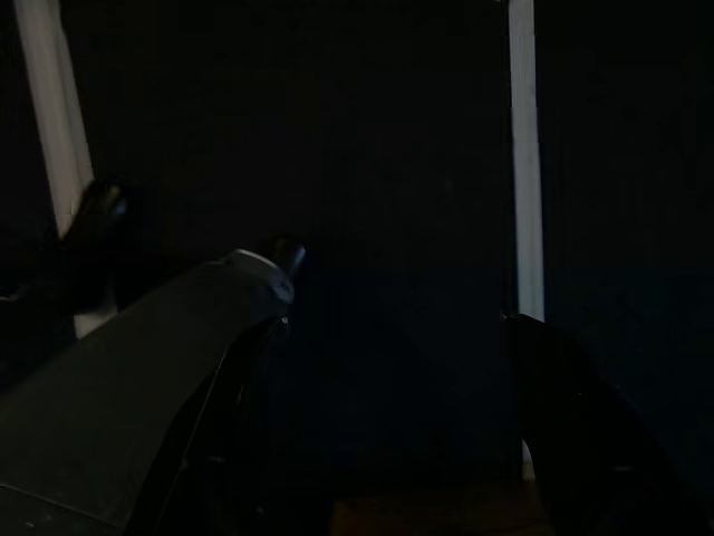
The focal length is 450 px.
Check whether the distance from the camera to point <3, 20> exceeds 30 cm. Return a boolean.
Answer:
true
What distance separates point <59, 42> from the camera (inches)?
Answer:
roughly 24.3 in
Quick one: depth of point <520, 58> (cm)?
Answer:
roughly 60.3 cm
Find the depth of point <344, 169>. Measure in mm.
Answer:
roughly 613 mm
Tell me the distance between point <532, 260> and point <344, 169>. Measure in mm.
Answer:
roughly 285 mm
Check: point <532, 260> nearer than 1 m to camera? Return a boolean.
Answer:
true
